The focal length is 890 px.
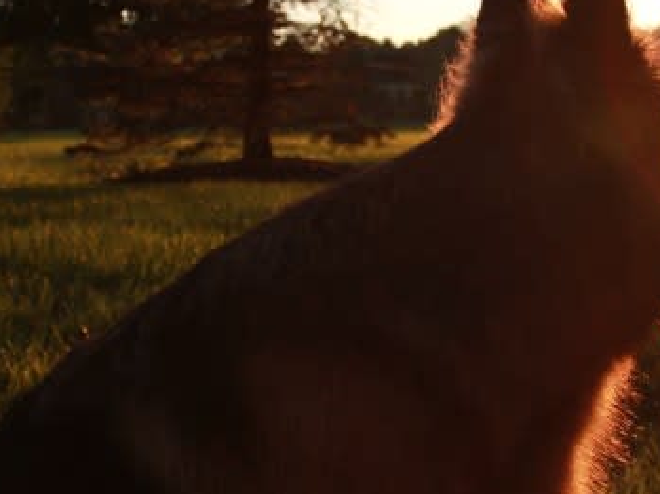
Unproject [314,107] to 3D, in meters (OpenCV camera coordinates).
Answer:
(-0.26, -2.50, 15.68)

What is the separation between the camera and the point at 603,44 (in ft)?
5.95

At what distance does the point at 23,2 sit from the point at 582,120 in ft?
135

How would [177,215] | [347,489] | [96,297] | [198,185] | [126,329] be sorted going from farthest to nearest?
1. [198,185]
2. [177,215]
3. [96,297]
4. [126,329]
5. [347,489]

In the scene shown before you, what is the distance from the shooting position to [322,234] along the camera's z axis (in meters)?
1.85

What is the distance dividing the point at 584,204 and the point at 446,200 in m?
0.29

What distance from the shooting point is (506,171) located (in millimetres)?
1806

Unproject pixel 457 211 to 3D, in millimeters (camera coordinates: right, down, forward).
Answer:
(263, -73, 1803)

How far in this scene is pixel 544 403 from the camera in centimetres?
186

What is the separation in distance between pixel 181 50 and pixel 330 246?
13.8 metres

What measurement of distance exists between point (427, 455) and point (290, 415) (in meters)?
0.27

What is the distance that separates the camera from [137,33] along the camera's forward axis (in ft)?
48.3

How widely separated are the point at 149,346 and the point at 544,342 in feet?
2.68

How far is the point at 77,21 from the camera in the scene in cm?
3687

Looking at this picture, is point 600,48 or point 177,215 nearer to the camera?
point 600,48

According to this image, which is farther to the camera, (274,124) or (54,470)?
(274,124)

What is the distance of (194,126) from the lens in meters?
15.6

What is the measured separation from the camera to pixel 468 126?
1869mm

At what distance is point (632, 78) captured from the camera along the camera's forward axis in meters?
1.87

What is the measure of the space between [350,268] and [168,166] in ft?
47.3

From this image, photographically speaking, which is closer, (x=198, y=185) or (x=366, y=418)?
(x=366, y=418)

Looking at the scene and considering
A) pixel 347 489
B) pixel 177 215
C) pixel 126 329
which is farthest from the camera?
pixel 177 215

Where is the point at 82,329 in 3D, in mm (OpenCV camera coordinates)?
(-1359, 451, 5004)
